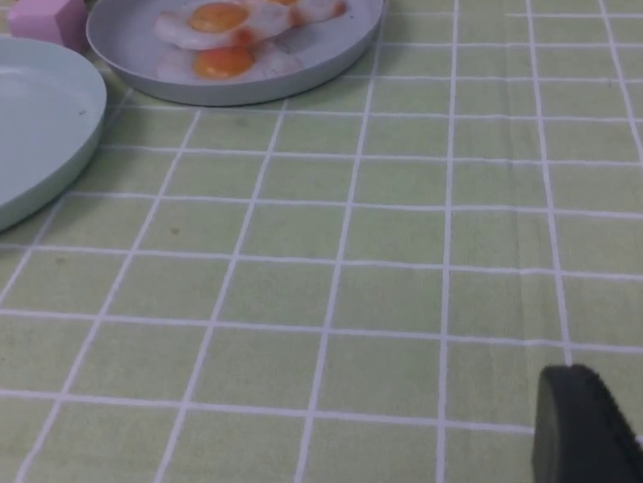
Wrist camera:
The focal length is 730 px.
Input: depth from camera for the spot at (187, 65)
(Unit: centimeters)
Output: 45.0 centimeters.
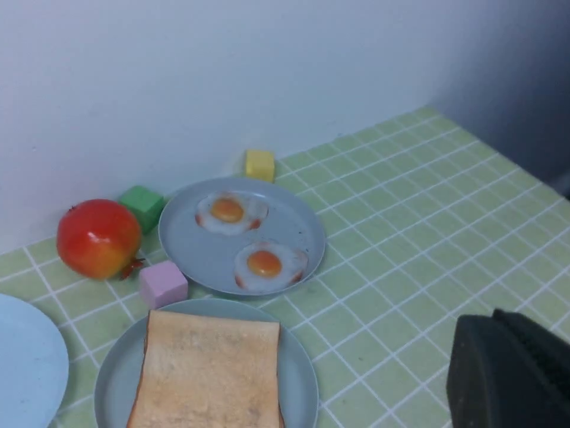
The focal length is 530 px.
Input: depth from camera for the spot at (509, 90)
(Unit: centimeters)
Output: 114.7 centimeters.
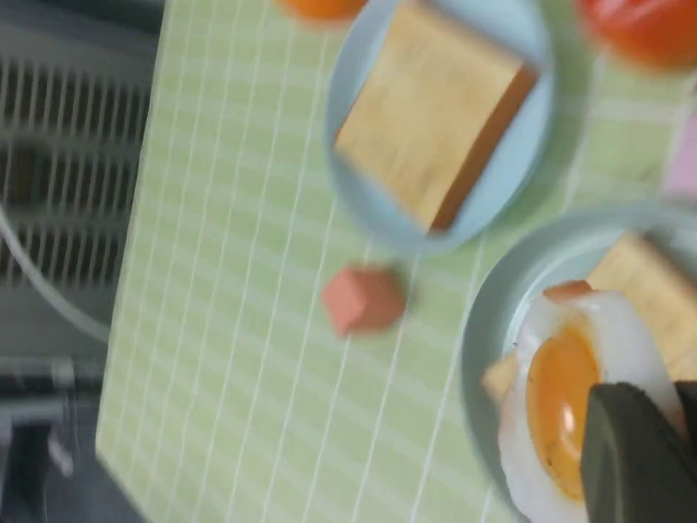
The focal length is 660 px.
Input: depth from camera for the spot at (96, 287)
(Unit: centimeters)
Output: 107.5 centimeters.
